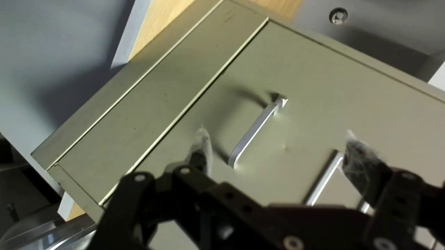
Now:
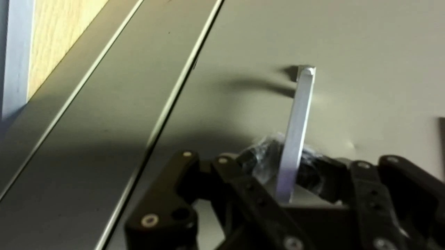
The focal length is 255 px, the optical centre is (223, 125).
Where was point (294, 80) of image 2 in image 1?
[273, 102]
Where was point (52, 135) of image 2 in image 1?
[137, 87]
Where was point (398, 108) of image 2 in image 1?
[318, 137]
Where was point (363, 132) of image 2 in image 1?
[293, 143]
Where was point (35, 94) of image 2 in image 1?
[133, 58]
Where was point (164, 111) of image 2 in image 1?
[197, 95]
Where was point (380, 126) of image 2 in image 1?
[303, 143]
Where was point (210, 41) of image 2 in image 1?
[238, 60]
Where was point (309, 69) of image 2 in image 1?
[282, 99]
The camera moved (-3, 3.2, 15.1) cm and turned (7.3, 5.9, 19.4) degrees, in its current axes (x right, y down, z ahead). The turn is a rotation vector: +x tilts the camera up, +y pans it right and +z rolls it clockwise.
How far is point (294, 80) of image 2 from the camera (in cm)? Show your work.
Same point in image 1: (273, 102)
Lens distortion: small
Corrected for the turn = (273, 102) rotated by (-7.3, -5.9, -19.4) degrees = (242, 123)
Parallax in x = 242 - 294 = -52 px
Pixels from centre = 242 - 223 = 19 px
Depth = (focal length * move right - pixels from centre * move ahead) / parallax = (255 * (-3) - 19 * 15.1) / (-52) = (-765 - 286.9) / (-52) = -1051.9 / (-52) = 20.2 cm
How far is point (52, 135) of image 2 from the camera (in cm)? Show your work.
Same point in image 1: (137, 87)
Lens distortion: small
Corrected for the turn = (137, 87) rotated by (-7.3, -5.9, -19.4) degrees = (105, 155)
Parallax in x = 105 - 52 = 53 px
Pixels from centre = 105 - 223 = -118 px
Depth = (focal length * move right - pixels from centre * move ahead) / parallax = (255 * (-3) - (-118) * 15.1) / 53 = (-765 - (-1781.8)) / 53 = 1016.8 / 53 = 19.2 cm
